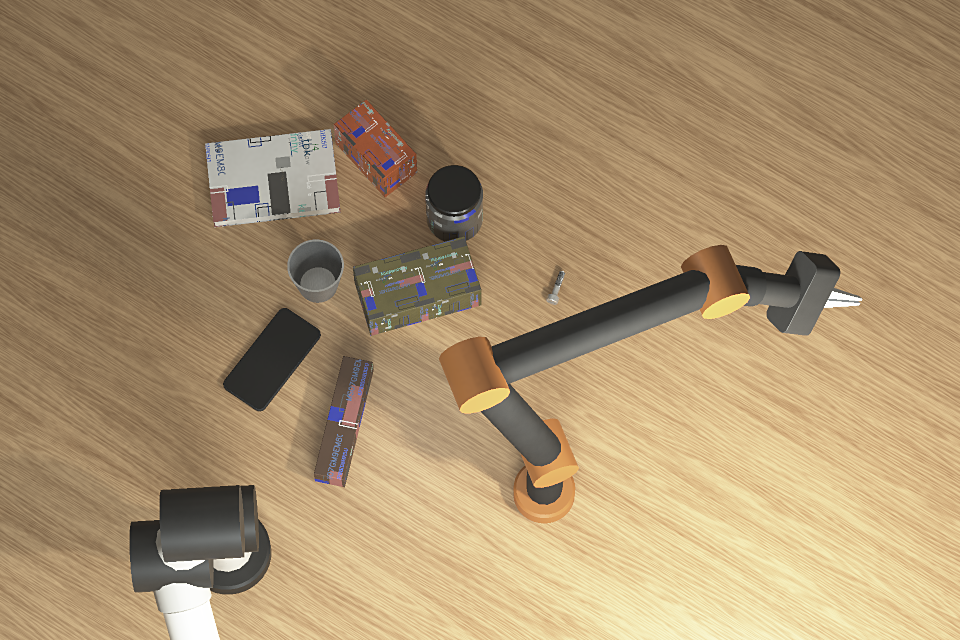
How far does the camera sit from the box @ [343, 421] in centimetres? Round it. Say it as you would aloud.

Four hundred fifty-nine centimetres

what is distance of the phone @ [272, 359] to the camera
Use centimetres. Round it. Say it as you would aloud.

Four hundred sixty-six centimetres

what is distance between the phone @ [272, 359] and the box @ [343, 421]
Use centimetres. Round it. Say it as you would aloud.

Sixteen centimetres

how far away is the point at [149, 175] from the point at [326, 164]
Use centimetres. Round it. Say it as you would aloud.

Twenty-eight centimetres

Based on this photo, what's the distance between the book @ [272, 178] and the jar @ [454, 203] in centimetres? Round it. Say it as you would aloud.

Thirty-one centimetres

